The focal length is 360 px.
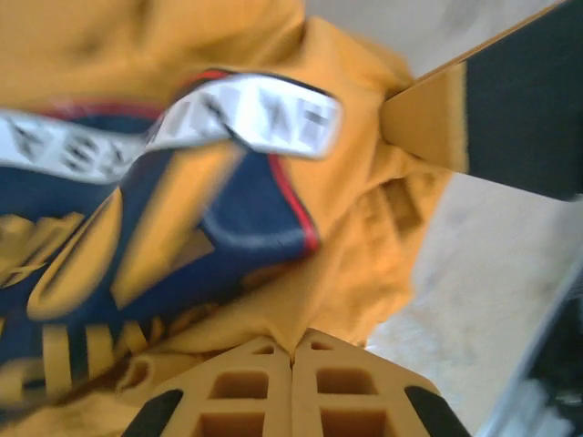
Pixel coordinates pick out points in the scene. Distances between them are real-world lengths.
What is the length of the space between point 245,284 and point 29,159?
0.271 feet

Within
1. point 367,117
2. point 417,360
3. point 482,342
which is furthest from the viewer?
point 482,342

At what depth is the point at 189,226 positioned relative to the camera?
86mm

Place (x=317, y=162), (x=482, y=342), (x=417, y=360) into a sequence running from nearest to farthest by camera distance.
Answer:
(x=317, y=162) → (x=417, y=360) → (x=482, y=342)

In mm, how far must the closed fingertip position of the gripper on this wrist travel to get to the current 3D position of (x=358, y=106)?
81

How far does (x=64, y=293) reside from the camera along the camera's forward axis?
0.09 meters

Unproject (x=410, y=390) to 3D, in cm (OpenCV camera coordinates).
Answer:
(2.2, 3.1, 6.2)

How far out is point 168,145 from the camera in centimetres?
8.6

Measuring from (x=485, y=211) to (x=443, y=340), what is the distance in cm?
10.8

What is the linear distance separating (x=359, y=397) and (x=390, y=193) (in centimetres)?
9.7

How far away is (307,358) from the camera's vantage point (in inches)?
2.95

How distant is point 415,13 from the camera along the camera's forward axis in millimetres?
272

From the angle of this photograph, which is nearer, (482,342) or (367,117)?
(367,117)

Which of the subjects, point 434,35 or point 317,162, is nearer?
point 317,162

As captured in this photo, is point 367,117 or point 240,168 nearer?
point 240,168

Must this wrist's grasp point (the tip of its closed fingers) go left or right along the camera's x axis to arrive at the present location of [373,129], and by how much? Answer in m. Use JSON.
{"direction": "right", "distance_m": 0.031}

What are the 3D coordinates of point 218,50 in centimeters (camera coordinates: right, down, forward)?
(-2.7, -6.4, 13.7)

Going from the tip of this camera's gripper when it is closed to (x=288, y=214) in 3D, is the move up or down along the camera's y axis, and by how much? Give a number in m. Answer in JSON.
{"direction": "up", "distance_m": 0.035}

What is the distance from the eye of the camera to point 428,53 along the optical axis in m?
0.27

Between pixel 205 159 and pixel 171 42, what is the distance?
0.237 ft

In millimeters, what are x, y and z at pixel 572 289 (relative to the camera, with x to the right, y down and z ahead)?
(254, 66, 313)

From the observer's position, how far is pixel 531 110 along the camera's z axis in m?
0.10

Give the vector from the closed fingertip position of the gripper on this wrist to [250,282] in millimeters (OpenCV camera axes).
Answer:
(-11, -16, 2)

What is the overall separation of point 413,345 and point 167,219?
20.5cm

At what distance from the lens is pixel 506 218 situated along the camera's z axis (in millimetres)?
289

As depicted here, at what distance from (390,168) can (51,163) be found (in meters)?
0.12

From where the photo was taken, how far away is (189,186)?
85mm
